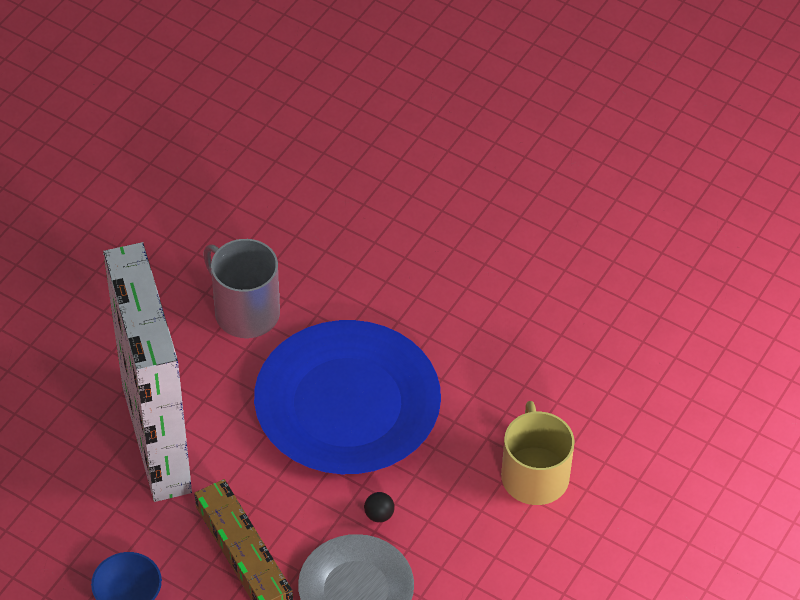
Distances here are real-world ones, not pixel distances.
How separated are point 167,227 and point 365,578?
0.65 meters

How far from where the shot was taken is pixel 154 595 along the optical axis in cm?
293.1

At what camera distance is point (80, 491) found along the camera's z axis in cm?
304.7

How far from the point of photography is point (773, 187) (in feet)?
11.08

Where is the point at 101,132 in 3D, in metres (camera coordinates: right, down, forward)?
(-0.442, -0.248, 3.420)

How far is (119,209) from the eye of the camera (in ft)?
10.94

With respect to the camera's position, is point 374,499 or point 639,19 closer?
point 374,499

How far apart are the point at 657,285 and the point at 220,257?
2.032ft

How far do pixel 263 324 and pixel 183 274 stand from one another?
15.8 centimetres

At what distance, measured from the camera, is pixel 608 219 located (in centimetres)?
333.6

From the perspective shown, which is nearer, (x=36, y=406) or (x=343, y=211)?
(x=36, y=406)

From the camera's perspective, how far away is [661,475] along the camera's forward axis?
3.08 metres

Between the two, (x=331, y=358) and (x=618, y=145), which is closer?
(x=331, y=358)

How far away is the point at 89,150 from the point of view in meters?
3.40

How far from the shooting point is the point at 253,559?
294.5cm

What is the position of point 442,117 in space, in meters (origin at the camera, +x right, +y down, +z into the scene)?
(0.063, -0.272, 3.448)

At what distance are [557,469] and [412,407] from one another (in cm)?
24.3
